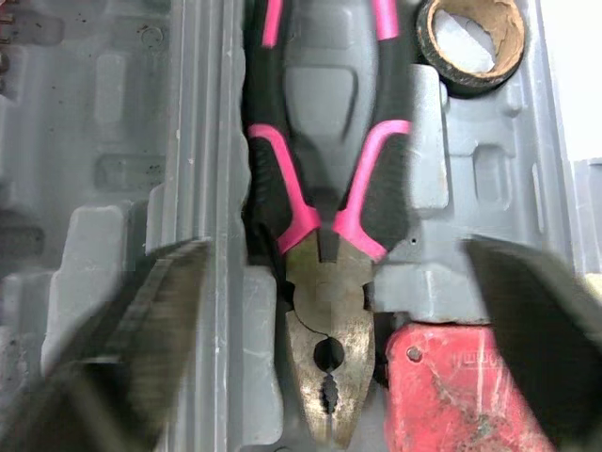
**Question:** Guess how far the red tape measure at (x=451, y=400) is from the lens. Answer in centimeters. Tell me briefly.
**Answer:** The red tape measure at (x=451, y=400) sits 11.3 centimeters from the camera.

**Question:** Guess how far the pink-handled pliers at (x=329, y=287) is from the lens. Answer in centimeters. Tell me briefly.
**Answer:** The pink-handled pliers at (x=329, y=287) sits 11.3 centimeters from the camera.

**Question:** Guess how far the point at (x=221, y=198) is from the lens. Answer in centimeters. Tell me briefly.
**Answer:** The point at (x=221, y=198) sits 11.0 centimeters from the camera.

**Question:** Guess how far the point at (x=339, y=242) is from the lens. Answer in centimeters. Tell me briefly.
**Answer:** The point at (x=339, y=242) sits 11.4 centimeters from the camera.

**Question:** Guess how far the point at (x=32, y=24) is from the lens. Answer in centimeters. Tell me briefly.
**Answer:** The point at (x=32, y=24) sits 12.5 centimeters from the camera.

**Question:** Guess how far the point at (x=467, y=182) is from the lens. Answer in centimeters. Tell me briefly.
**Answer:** The point at (x=467, y=182) sits 12.5 centimeters from the camera.

